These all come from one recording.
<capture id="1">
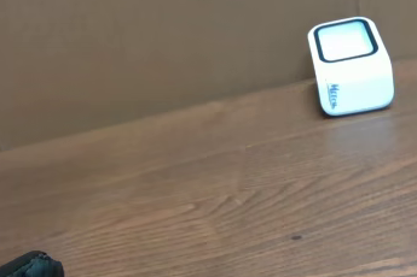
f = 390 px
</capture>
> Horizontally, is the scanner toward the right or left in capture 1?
Right.
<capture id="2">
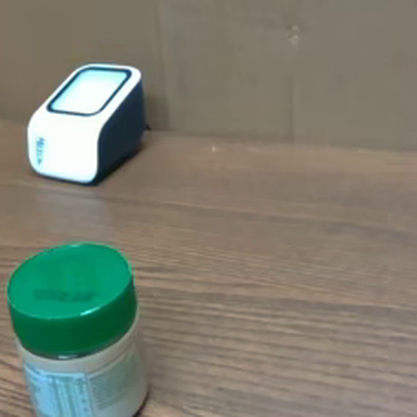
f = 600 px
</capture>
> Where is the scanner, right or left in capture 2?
Left.
